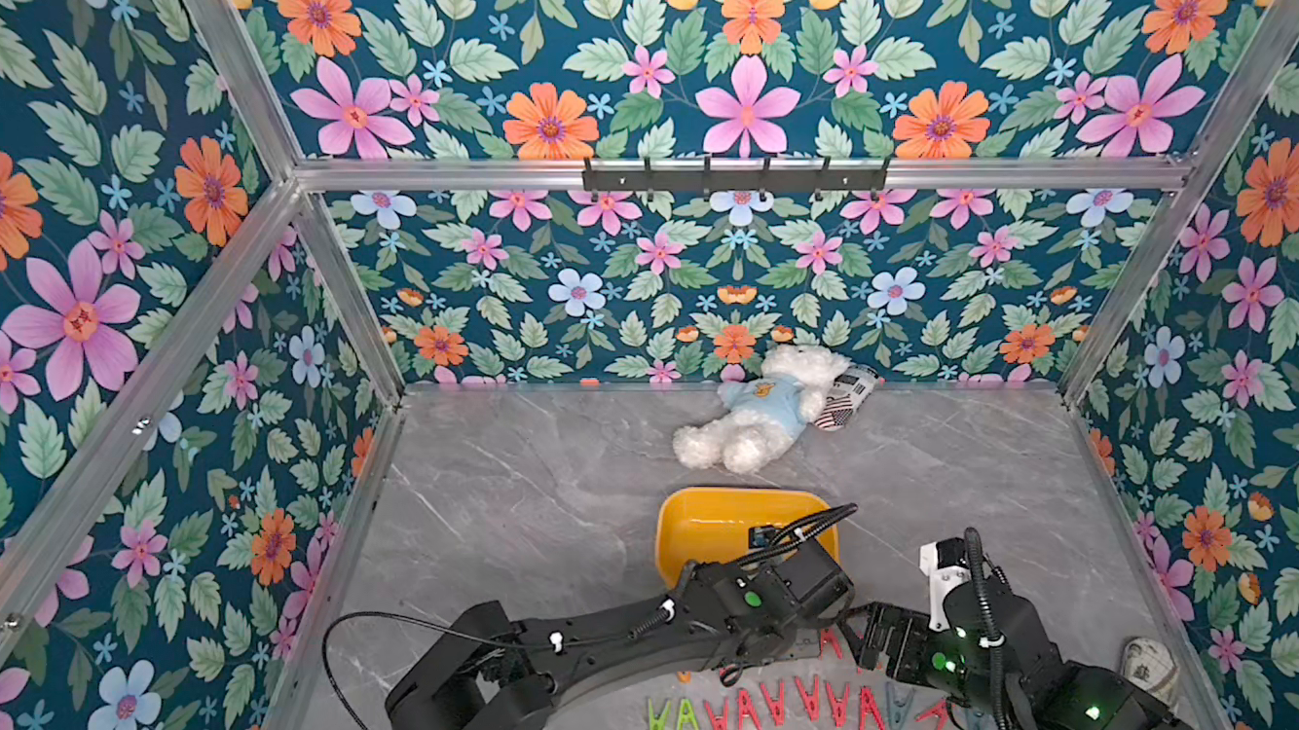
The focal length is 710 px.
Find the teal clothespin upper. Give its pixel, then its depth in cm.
(898, 710), 86.9 cm
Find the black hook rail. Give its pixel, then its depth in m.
(646, 178), 0.937 m
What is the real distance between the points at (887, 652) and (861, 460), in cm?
48.8
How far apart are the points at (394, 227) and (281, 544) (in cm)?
47.1
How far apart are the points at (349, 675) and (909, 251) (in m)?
0.97
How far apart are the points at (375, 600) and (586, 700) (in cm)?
59.5
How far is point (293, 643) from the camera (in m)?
0.99
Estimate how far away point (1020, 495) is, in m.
1.09
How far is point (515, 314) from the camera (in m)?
1.15
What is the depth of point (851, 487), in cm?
108.5
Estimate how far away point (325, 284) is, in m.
1.06
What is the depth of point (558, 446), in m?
1.15
